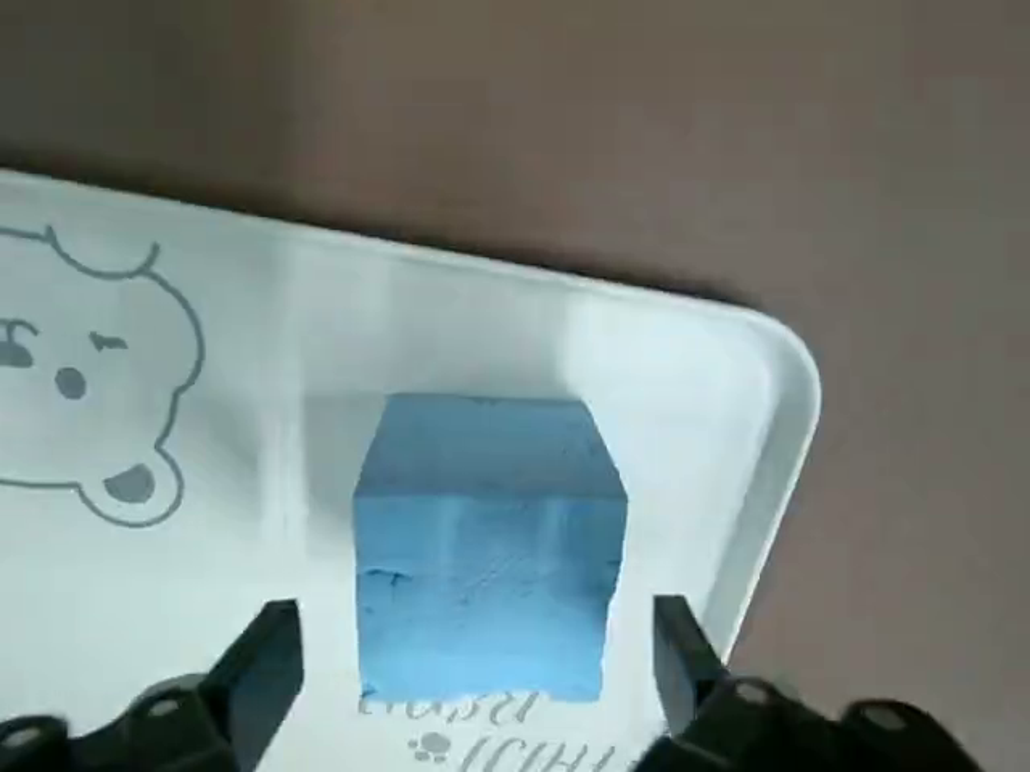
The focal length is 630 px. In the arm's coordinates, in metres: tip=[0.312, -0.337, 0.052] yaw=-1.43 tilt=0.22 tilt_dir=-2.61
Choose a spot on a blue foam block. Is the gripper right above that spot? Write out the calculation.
Blue foam block: at (488, 539)
Spot straight below the gripper: (482, 590)
Offset right in the image: about 0.002 m
Offset up in the image: about 0.015 m
Image right, in the arm's axes = (cos(yaw), sin(yaw)) = (cos(-1.43), sin(-1.43)) = (0.140, -0.990)
Image up, in the arm's axes = (-sin(yaw), cos(yaw)) = (0.990, 0.140)
Move = offset right * image right + offset up * image up = 0.002 * (0.140, -0.990) + 0.015 * (0.990, 0.140) = (0.015, 0.000) m
New position = tip + move = (0.312, -0.337) + (0.015, 0.000) = (0.327, -0.337) m
Distance to move = sqrt(0.015^2 + 0.000^2) = 0.015 m
Lined up (within 0.02 m)? 0.015 < 0.02, so yes
